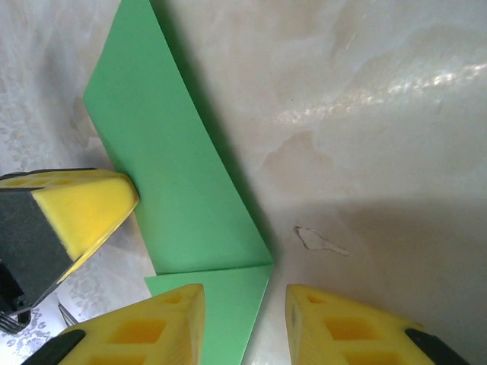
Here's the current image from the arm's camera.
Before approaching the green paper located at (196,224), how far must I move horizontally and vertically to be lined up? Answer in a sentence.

2.0 cm left and 0.4 cm up should do it.

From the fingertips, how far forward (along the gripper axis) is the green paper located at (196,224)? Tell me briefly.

3.6 cm along the approach axis.

